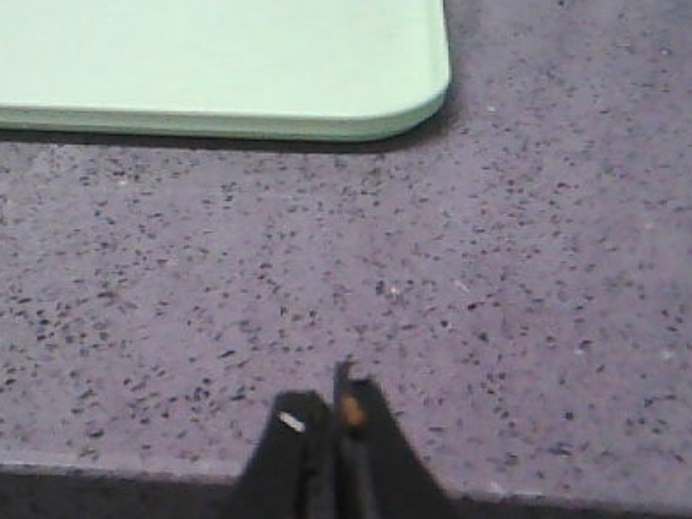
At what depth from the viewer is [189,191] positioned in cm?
25.9

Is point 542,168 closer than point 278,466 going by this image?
No

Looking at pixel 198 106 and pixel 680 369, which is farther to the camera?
pixel 198 106

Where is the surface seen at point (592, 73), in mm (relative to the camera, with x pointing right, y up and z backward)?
(92, 70, -326)

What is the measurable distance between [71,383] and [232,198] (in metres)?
0.08

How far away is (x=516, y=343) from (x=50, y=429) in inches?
4.19

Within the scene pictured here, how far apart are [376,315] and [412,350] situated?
0.01m

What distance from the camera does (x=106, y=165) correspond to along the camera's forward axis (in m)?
0.27

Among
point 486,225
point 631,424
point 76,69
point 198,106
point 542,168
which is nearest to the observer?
point 631,424

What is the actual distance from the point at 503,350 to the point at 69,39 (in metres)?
0.23

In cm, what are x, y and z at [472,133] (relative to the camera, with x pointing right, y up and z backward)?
(4.2, 4.2, -28.8)

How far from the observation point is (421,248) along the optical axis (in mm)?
238

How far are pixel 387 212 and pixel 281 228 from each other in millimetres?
31

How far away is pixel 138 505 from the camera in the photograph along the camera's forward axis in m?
0.18

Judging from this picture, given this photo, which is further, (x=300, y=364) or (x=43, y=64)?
(x=43, y=64)

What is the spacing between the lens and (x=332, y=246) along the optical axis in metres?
0.24

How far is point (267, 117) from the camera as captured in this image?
0.27 m

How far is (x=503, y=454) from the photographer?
18.2 centimetres

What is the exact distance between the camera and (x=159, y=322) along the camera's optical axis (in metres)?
0.21

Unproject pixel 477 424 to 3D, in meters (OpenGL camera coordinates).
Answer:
(0.028, -0.035, -0.188)

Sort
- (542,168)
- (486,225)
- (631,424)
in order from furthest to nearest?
1. (542,168)
2. (486,225)
3. (631,424)

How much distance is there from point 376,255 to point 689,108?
0.457 feet

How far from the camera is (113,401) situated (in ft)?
0.63
